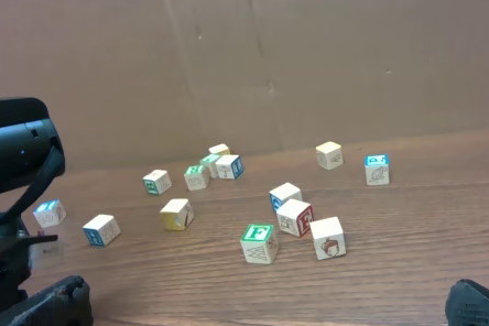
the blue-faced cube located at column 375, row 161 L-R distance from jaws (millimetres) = right by 128
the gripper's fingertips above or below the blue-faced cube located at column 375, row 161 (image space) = below
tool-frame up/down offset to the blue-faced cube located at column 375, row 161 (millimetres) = down by 122
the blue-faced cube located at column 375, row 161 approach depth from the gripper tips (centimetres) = 37
